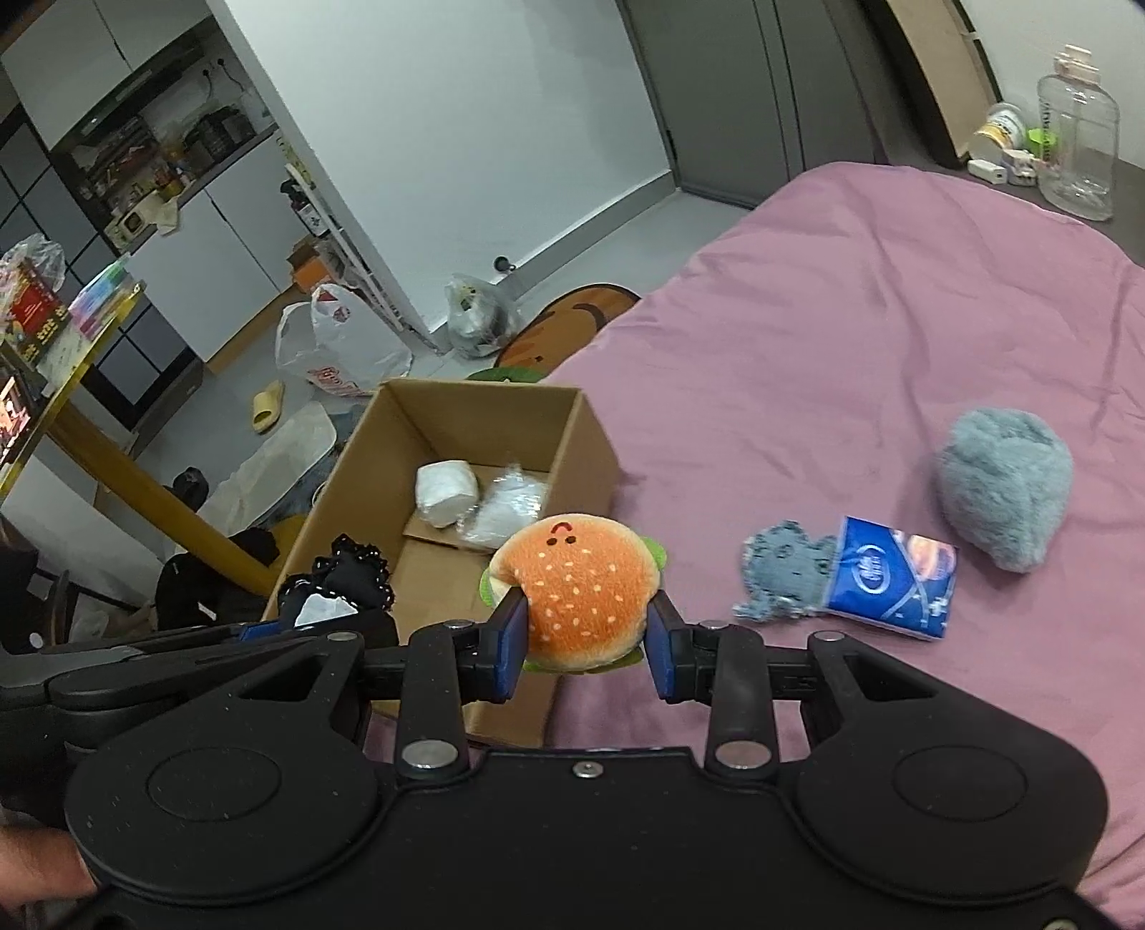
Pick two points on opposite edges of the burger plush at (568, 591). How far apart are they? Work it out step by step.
Physical size ≈ 4.4 cm
Edges: (546, 669), (591, 516)
Apparent size = √((591 − 546)² + (669 − 516)²) = 159 px
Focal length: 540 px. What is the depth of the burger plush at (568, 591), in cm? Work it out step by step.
Depth = focal length × physical size ÷ apparent size = 540 × 4.4 ÷ 159 = 14.9 cm
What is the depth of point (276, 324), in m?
2.007
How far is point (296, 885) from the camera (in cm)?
3.2
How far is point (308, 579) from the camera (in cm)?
20.3
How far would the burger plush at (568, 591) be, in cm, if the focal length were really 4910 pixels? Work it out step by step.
Depth = focal length × physical size ÷ apparent size = 4910 × 4.4 ÷ 159 = 135.9 cm
